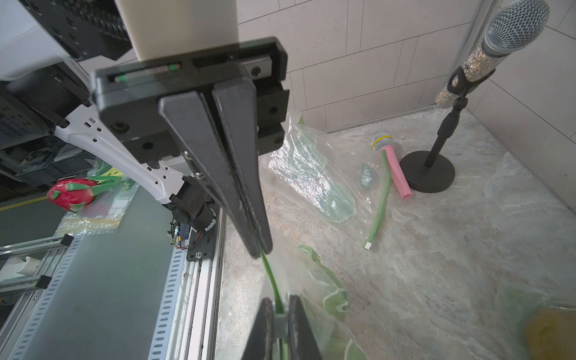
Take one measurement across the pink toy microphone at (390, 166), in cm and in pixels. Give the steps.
Real size ~ 16.5 cm
Edge pixels: (379, 134), (401, 197)
Apparent size = sqrt((401 - 379)**2 + (197 - 134)**2) = 67 px
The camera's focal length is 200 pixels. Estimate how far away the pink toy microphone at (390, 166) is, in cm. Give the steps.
Distance from the camera = focal length * real size / apparent size = 200 * 16.5 / 67 = 49.3 cm
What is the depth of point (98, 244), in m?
0.617
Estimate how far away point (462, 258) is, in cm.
38.4
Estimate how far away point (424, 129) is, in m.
0.573
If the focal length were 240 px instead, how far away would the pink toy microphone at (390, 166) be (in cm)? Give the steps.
Distance from the camera = focal length * real size / apparent size = 240 * 16.5 / 67 = 59.1 cm
